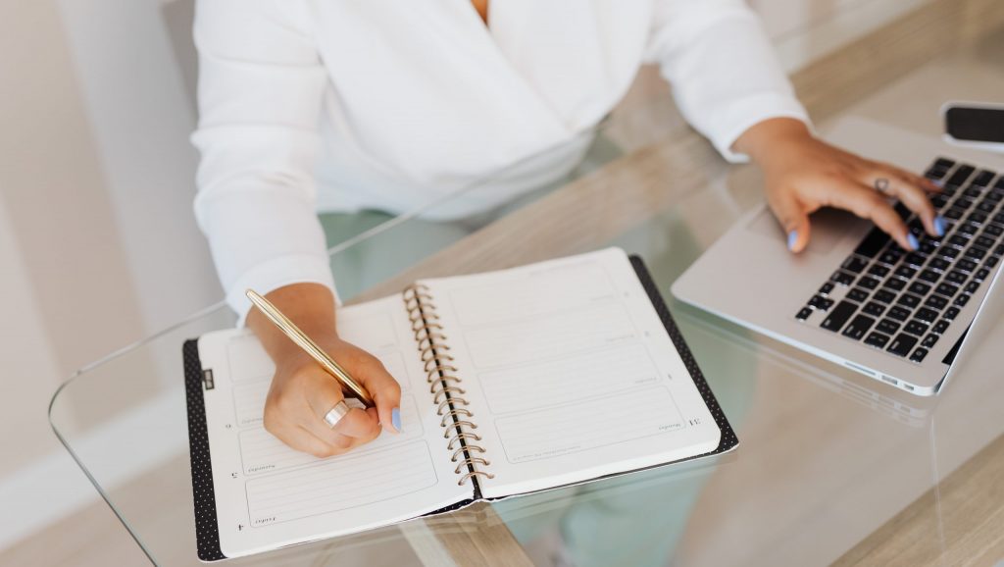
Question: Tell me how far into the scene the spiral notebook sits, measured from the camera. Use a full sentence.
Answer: The spiral notebook appears at a camera distance of 1102 millimetres.

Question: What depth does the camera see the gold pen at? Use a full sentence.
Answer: The gold pen has a depth from the camera of 1052 millimetres.

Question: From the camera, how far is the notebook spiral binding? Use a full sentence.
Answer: The estimated depth of the notebook spiral binding from the camera is 1118 millimetres.

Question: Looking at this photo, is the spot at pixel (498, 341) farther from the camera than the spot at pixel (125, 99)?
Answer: No

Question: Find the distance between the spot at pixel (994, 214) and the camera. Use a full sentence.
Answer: The spot at pixel (994, 214) is at a depth of 1265 millimetres.

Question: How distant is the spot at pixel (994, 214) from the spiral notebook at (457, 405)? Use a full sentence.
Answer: Taking depth into account, the spiral notebook at (457, 405) and the spot at pixel (994, 214) are 484 millimetres apart.

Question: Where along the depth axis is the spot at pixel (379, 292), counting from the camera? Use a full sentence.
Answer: Seen from the camera, the spot at pixel (379, 292) lies at a depth of 1241 millimetres.

